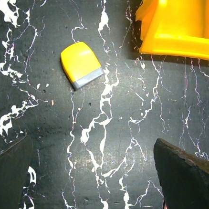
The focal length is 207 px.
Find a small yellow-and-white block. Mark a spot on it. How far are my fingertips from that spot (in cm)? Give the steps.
Where the fingertips would meet: pixel (91, 141), depth: about 14.9 cm
Small yellow-and-white block: pixel (81, 64), depth: about 26.2 cm
Forward = object depth - fingertip depth = 26.2 - 14.9 = 11.3 cm
Right of the fingertips: about -1.4 cm
Down from the fingertips: about -8.3 cm
Distance = sqrt(forward^2 + right^2 + down^2) = sqrt(11.3^2 + (-1.4)^2 + (-8.3)^2) = 14.1 cm
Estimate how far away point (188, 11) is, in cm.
30.6
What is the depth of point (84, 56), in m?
0.262
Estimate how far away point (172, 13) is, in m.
0.301
